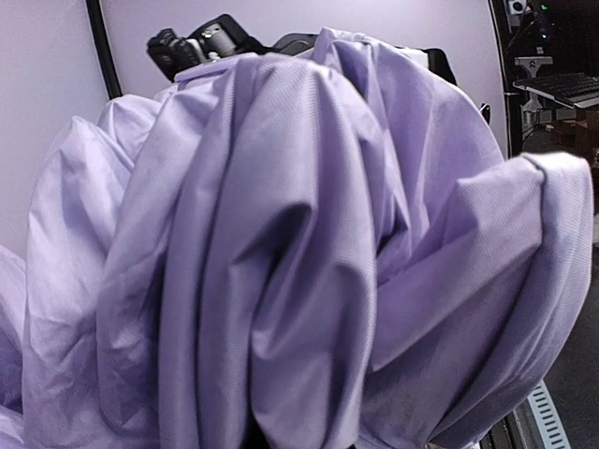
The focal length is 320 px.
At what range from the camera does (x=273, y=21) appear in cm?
64.9

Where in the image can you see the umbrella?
[299,253]

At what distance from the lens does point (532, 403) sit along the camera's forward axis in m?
0.322

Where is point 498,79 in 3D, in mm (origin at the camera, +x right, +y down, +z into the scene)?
(500, -355, 609)

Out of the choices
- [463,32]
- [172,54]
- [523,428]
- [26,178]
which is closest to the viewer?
[172,54]

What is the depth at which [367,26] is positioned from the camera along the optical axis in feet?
2.038

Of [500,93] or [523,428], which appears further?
[500,93]

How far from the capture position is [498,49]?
1.879 feet

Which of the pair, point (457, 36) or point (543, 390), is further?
point (457, 36)

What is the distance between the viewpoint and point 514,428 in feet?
0.997

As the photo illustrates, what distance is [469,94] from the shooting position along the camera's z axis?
64.6 centimetres

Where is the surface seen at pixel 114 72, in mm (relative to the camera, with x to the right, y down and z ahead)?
(-502, -435, 745)

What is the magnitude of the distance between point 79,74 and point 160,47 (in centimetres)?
63.6

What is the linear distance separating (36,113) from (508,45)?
1.082 m

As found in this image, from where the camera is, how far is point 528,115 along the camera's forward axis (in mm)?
610

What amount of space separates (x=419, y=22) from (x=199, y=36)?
1.784 ft

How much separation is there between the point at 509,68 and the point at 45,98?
3.538ft

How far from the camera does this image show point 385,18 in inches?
23.80
